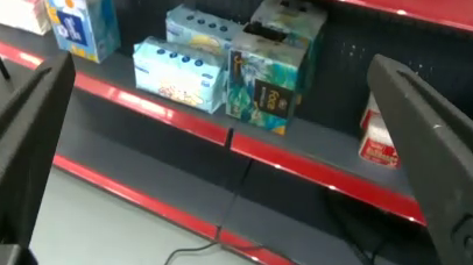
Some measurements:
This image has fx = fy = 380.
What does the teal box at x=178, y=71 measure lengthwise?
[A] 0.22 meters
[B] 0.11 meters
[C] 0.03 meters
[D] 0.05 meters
A
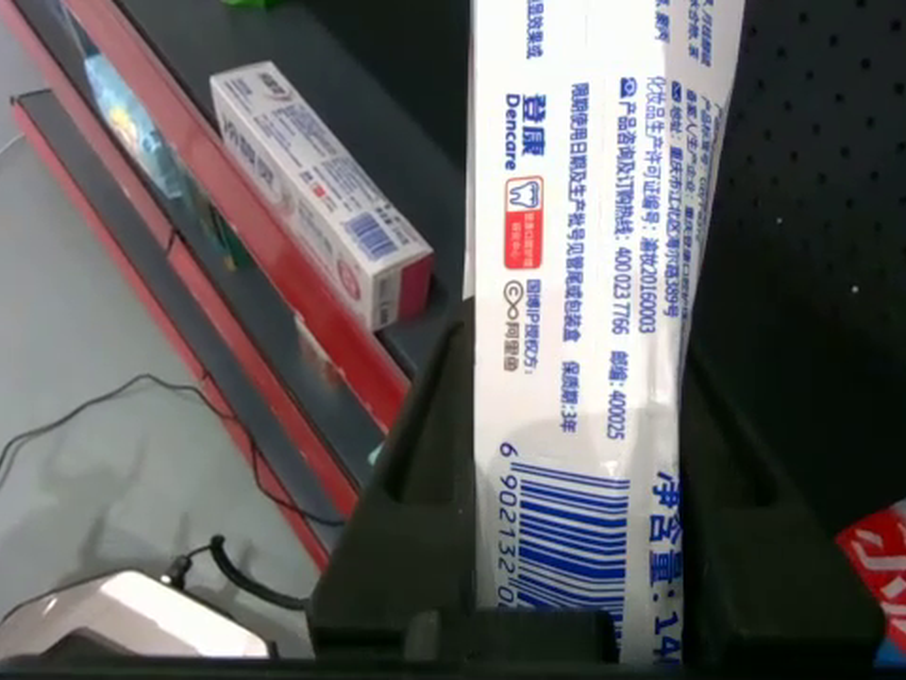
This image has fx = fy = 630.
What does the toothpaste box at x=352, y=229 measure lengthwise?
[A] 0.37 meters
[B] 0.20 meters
B
